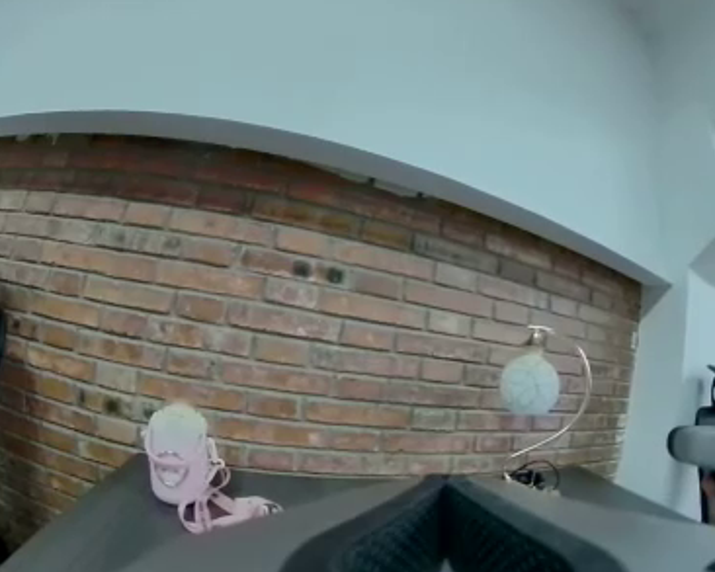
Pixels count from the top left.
Check if the spot at pixel [704, 258] is closer to camera than the spot at pixel [379, 506]. True or false?
=> false
Could you check which is nearer to the camera, the spot at pixel [620, 325] or the spot at pixel [276, 389]? Tell me briefly.
=> That's the spot at pixel [276, 389].
Estimate, in the real 3D scene, the distance from the spot at pixel [518, 489] to the spot at pixel [276, 389]. Tell me briefly.
=> About 602 mm apart.
I need to know if the spot at pixel [567, 371] is closer than 1300 mm to the camera. True or false?
=> true
What distance separates the spot at pixel [407, 145] from the camera? Tell me briefly.
=> 570 mm or so.
